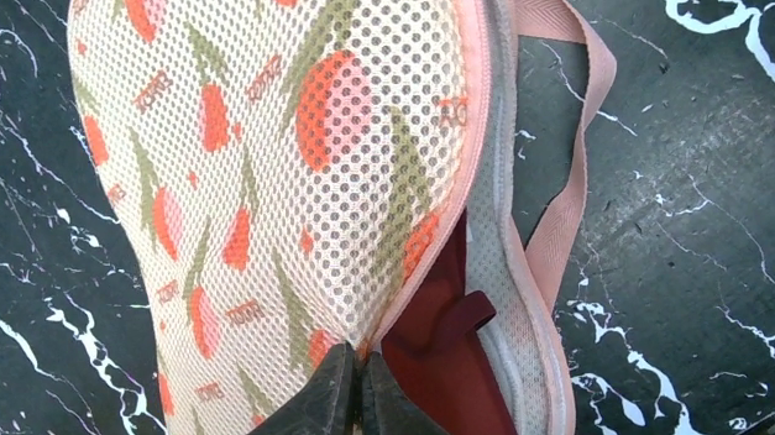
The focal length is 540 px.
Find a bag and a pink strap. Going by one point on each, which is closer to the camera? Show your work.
Bag: at (299, 110), depth ≈ 13.5 cm
Pink strap: at (546, 17), depth ≈ 20.6 cm
Depths: 13.5 < 20.6
Closer to the camera: bag
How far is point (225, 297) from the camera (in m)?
0.186
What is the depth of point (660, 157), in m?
0.210
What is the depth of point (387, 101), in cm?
12.8
